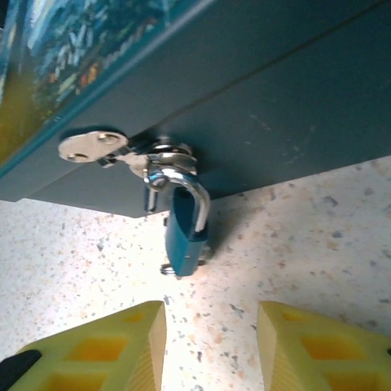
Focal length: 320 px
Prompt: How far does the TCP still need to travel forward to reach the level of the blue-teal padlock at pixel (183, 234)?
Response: 18 mm.

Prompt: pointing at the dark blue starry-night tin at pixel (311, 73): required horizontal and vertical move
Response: Right by 17 mm, up by 67 mm.

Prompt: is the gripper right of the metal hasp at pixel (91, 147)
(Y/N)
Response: Y.

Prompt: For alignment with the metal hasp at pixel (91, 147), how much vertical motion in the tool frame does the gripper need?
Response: Up by 51 mm.

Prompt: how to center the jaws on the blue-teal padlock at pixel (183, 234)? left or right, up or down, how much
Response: Left by 9 mm, up by 17 mm.

